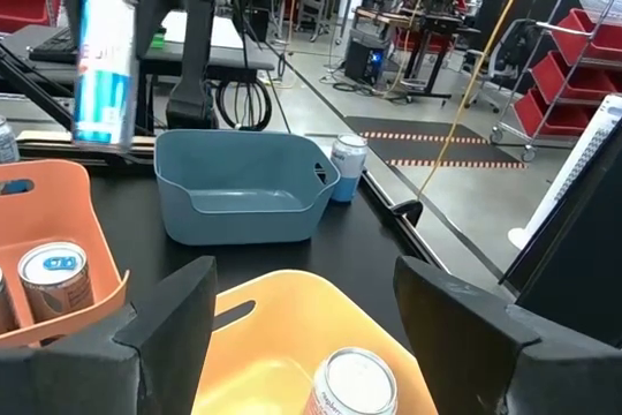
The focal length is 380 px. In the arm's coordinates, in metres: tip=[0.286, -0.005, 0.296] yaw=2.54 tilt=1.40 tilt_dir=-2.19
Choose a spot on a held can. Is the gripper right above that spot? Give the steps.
Held can: at (105, 69)
Spot straight below the gripper: below the image
Error right in the image ≈ -0.155 m
Error up in the image ≈ 0.255 m
Image right, in the arm's axes = (cos(yaw), sin(yaw)) = (cos(2.54), sin(2.54)) = (-0.824, 0.566)
Image up, in the arm's axes = (-sin(yaw), cos(yaw)) = (-0.566, -0.824)
Move = error right × image right + error up × image up = -0.155 × (-0.824, 0.566) + 0.255 × (-0.566, -0.824) = (-0.017, -0.298) m
Target = tip + move = (0.286, -0.005) + (-0.017, -0.298) = (0.269, -0.303) m
Length of the move = √((-0.017)² + (-0.298)²) = 0.298 m
Lined up (within 0.02 m)? 0.298 ≥ 0.02, so no
